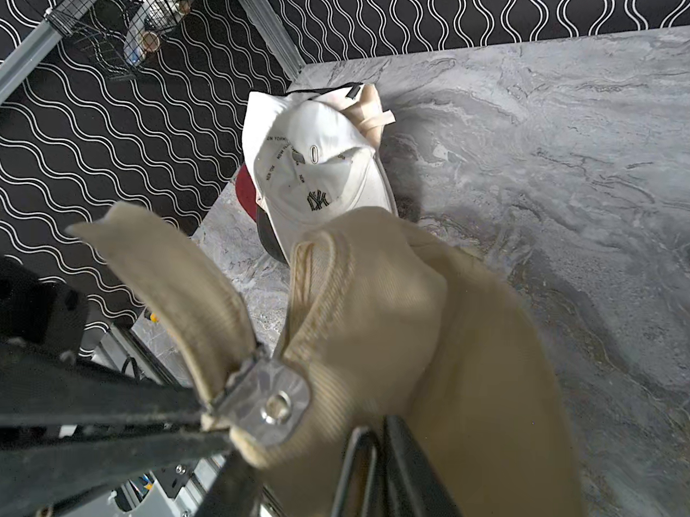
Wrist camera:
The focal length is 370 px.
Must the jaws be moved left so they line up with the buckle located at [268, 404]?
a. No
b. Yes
b. Yes
